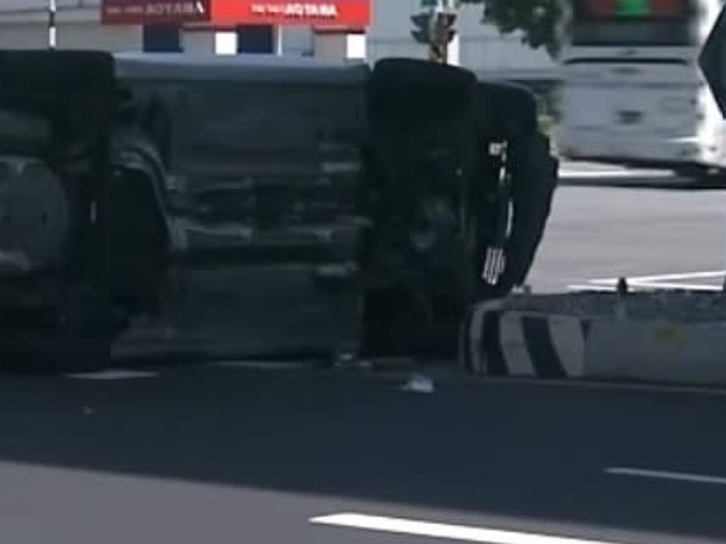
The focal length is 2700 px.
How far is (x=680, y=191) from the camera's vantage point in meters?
39.0

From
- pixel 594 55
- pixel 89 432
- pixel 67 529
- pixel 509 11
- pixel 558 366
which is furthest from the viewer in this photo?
pixel 509 11

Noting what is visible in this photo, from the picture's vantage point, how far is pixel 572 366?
15.2m

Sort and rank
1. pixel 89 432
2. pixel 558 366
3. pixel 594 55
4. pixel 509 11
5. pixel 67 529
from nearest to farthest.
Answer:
pixel 67 529 < pixel 89 432 < pixel 558 366 < pixel 594 55 < pixel 509 11

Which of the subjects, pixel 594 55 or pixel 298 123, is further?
pixel 594 55

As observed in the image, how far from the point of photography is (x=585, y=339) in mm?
15167

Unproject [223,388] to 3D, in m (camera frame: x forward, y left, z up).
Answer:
(14.96, 0.77, -0.64)

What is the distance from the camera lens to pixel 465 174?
16751 mm

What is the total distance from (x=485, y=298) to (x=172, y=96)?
265cm

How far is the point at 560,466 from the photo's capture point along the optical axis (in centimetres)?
1195

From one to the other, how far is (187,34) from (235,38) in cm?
81

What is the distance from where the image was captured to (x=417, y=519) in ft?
34.3

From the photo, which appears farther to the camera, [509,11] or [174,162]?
[509,11]

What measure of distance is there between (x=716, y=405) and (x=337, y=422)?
209 centimetres

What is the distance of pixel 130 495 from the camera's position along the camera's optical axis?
1099 centimetres

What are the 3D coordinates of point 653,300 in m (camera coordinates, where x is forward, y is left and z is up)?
(16.18, -1.72, -0.17)

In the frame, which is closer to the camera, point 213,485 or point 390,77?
point 213,485

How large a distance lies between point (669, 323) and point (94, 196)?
3340 mm

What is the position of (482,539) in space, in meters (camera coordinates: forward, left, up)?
(10.04, -0.44, -0.99)

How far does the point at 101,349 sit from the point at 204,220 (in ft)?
3.30

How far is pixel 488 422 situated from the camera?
44.3 ft

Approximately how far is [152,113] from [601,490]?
17.3 feet

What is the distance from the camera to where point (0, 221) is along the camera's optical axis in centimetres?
1533
